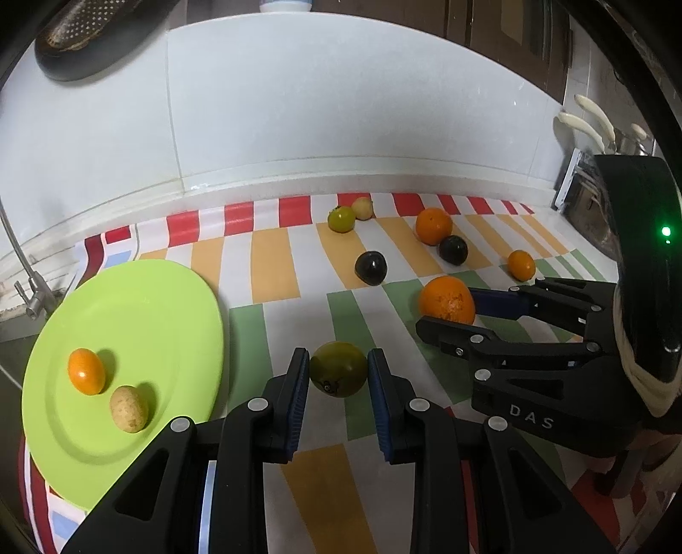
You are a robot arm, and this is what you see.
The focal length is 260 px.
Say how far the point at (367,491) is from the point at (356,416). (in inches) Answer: 1.8 in
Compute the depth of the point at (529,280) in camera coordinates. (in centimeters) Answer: 24.3 cm
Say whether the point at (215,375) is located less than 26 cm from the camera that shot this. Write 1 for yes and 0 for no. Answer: 1
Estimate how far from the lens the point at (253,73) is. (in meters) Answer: 0.192 m
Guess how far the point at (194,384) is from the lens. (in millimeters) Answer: 131 mm
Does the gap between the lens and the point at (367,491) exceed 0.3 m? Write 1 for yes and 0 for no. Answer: 0
